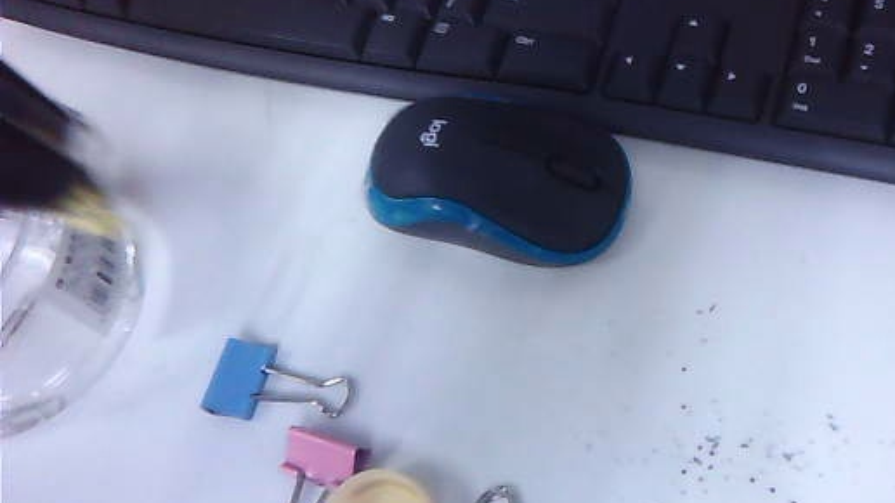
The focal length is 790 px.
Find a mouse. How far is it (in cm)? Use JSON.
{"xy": [522, 182], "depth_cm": 26.6}
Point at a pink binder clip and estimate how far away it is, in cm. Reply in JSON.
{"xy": [318, 458], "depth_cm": 25.6}
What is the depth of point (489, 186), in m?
0.265
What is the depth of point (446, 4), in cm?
31.7
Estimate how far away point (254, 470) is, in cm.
26.6
